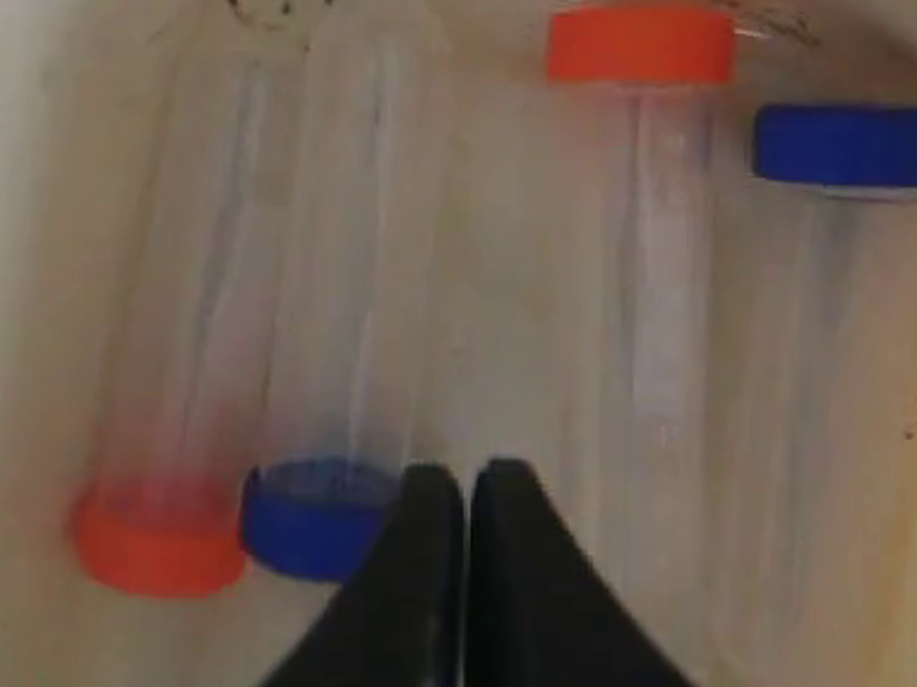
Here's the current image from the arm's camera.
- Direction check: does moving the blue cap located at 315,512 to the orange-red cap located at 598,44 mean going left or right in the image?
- right
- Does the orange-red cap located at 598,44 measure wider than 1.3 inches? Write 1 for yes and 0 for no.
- 0
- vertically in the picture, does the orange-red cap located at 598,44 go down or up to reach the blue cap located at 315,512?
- down
